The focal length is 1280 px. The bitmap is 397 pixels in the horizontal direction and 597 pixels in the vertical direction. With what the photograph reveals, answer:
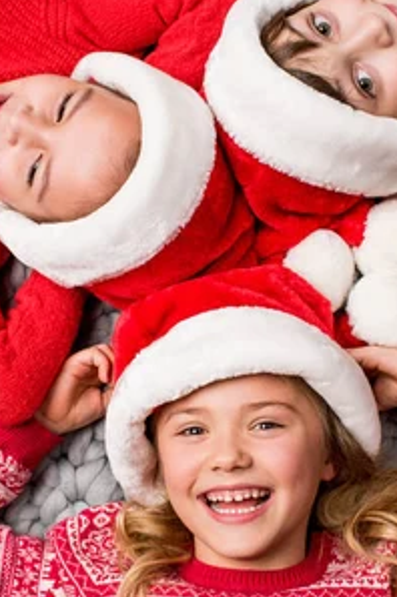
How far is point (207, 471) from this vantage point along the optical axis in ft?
3.51

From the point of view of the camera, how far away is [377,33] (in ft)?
3.92

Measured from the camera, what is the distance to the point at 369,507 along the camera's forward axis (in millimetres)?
1138

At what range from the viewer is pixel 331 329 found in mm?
1158

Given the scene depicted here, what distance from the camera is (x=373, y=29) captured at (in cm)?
119

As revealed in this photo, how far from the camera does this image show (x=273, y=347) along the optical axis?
106cm

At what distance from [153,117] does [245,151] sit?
0.32 ft

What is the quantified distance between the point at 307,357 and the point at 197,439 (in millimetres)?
117

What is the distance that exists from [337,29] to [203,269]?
258mm

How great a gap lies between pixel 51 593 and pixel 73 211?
35cm

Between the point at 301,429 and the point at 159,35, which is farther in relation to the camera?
the point at 159,35

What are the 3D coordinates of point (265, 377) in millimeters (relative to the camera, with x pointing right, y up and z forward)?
(57, -67, 1090)

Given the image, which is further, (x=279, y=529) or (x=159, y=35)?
(x=159, y=35)

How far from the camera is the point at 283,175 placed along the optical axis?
1190mm

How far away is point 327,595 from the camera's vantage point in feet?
3.61

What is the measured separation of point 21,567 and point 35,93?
1.43ft

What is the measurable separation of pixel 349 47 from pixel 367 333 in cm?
27

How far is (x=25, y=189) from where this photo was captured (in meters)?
1.18

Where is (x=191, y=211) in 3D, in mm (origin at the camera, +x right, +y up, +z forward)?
(-6, 78, 1156)

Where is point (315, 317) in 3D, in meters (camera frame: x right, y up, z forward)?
(0.10, -0.02, 1.15)
